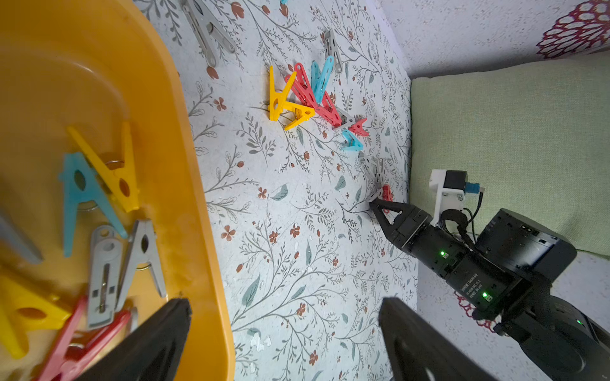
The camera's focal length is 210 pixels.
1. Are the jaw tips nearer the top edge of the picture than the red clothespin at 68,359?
yes
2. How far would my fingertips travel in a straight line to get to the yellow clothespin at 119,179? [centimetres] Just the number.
13.4
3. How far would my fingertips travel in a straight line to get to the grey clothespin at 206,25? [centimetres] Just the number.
22.9
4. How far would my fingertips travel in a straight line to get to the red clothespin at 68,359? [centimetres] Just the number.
13.5
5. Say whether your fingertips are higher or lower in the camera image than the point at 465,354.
higher
